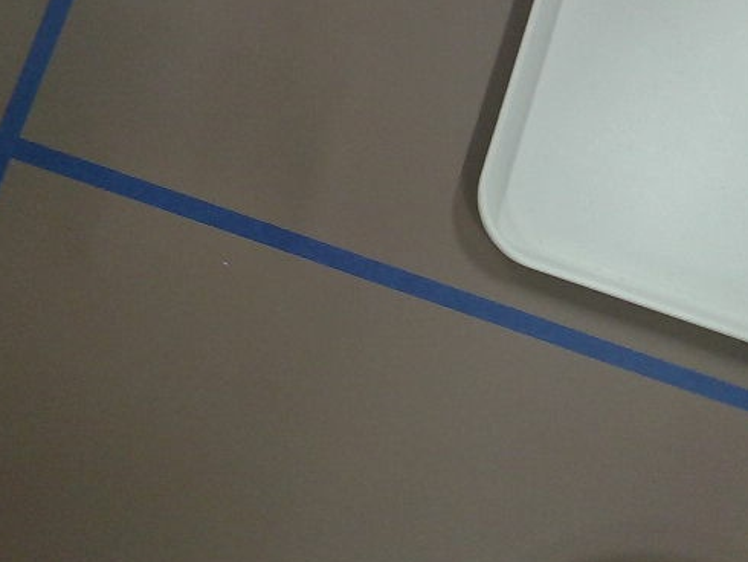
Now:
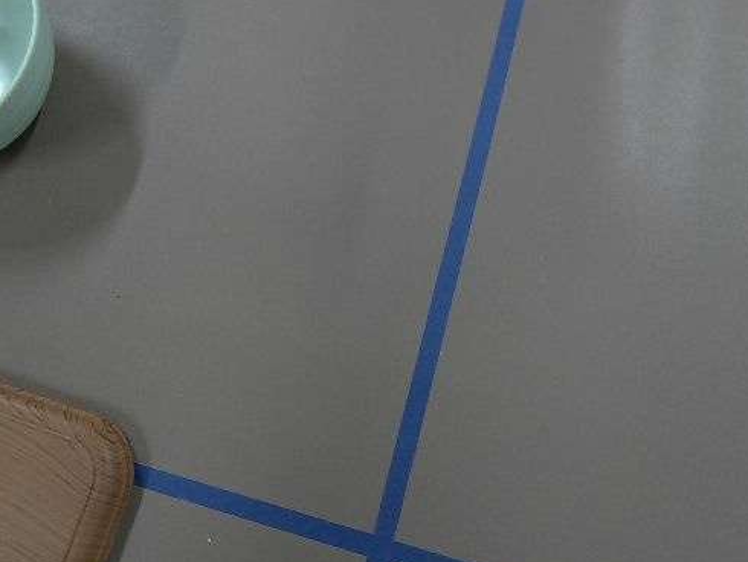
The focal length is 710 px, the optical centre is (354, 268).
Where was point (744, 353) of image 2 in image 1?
out of view
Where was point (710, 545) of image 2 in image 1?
[319, 160]
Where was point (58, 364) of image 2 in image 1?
out of view
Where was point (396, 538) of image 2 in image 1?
[19, 135]
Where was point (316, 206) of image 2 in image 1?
out of view
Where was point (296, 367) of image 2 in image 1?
out of view
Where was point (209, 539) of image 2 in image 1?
out of view
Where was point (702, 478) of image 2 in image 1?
[323, 102]
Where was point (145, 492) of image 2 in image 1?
out of view
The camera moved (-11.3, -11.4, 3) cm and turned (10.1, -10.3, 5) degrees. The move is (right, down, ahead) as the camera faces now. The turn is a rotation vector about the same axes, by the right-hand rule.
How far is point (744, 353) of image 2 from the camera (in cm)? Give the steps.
In image 1: out of view, so can't triangulate
Depth: about 32.9 cm
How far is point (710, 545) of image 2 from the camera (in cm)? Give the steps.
In image 1: (319, 160)
Lens distortion: small
With the camera's turn undone = (319, 160) rotated by (-10.1, 10.3, -5) degrees = (443, 284)
Disparity in x = 443 - 710 = -267 px
Pixels from centre = 443 - 354 = 89 px
Depth = (focal length * move right - pixels from centre * move ahead) / disparity = (710 * (-11.3) - 89 * 3) / (-267) = (-8023 - 267) / (-267) = -8290 / (-267) = 31.0 cm
